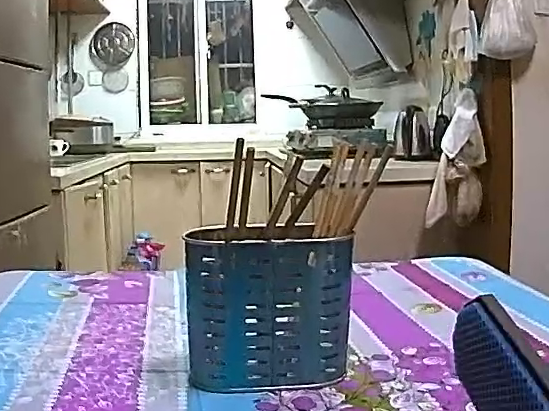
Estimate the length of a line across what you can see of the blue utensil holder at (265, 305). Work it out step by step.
Physical span ≈ 14.5 cm
Edge pixels: (186, 310), (349, 310)
Span in pixels = 349 - 186 = 163 px
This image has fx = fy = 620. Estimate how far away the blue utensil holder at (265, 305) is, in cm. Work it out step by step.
Distance from the camera = focal length * physical span / span in pixels = 620 * 14.5 / 163 = 55.2 cm
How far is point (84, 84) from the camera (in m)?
3.843
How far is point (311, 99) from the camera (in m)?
2.968
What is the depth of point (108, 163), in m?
2.910
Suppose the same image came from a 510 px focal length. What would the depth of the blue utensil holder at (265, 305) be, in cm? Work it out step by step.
Distance from the camera = focal length * physical span / span in pixels = 510 * 14.5 / 163 = 45.4 cm
